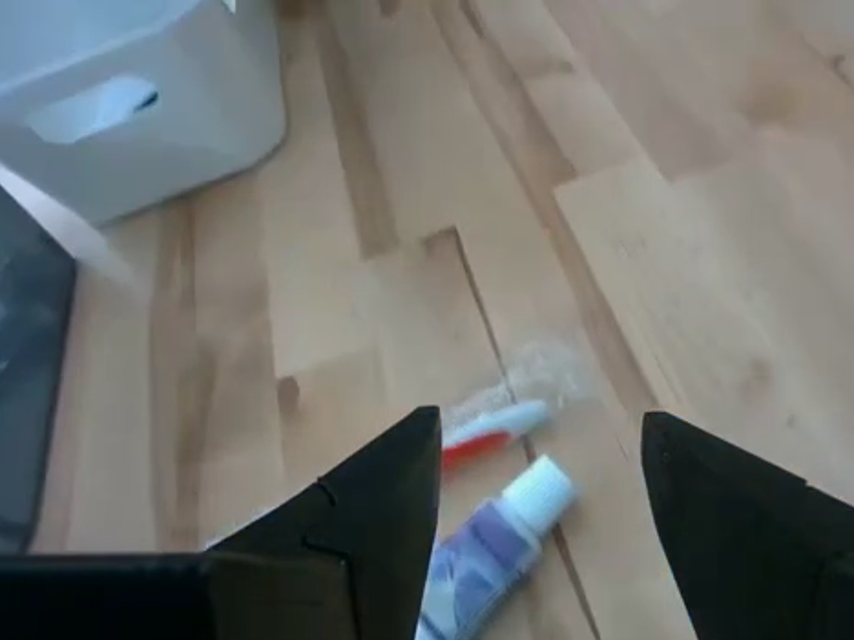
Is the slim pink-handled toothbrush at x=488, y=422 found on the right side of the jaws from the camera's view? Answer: nope
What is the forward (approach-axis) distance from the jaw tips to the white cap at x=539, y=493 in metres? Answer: It's 0.046 m.
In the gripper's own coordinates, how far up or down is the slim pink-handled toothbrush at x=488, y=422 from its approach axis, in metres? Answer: The TCP, moving up or down in the gripper frame to center on the slim pink-handled toothbrush at x=488, y=422, needs to go 0.040 m down.
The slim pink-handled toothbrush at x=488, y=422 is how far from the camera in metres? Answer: It's about 0.195 m away.
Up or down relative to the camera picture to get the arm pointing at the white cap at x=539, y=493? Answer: It has to go down to point at the white cap at x=539, y=493.
